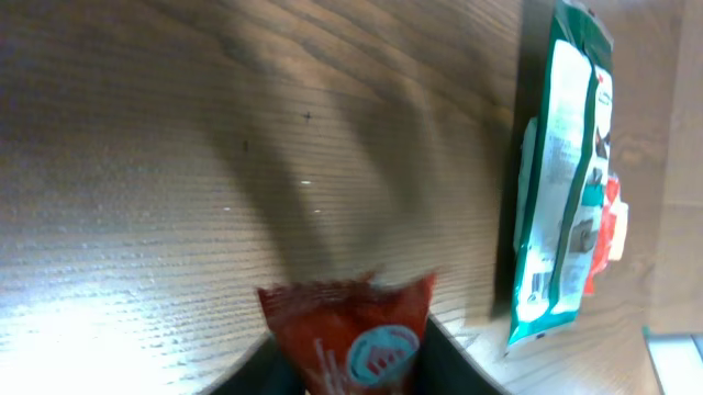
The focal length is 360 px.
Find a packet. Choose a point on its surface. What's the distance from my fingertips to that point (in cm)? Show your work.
Where the fingertips would meet: at (350, 324), depth ≈ 9.5 cm
Packet: at (345, 324), depth ≈ 7.1 cm
Ahead = object depth - fingertip depth = 7.1 - 9.5 = -2.4 cm
Right of the fingertips ≈ -0.1 cm
Down from the fingertips ≈ -0.8 cm
Straight-line distance = √(ahead² + right² + down²) = √((-2.4)² + (-0.1)² + (-0.8)²) = 2.5 cm
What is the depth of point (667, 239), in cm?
69.4
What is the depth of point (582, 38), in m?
0.32
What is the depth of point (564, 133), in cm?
30.0
